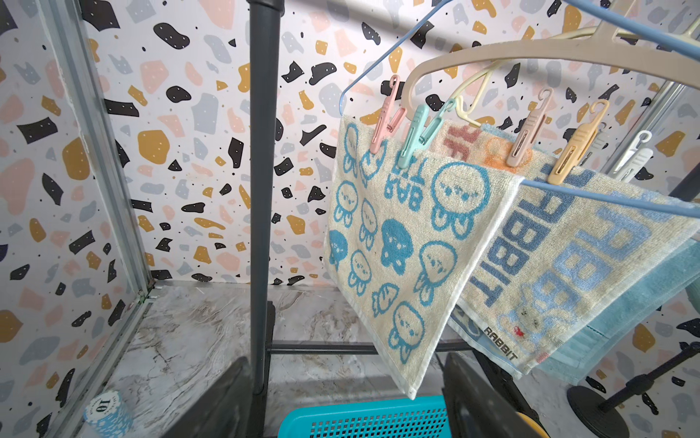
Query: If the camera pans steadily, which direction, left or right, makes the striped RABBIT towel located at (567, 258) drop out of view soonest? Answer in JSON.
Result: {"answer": "left"}
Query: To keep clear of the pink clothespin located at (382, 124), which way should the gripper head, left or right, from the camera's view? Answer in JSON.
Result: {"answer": "left"}
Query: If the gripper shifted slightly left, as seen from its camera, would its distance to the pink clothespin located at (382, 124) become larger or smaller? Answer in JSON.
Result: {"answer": "larger"}
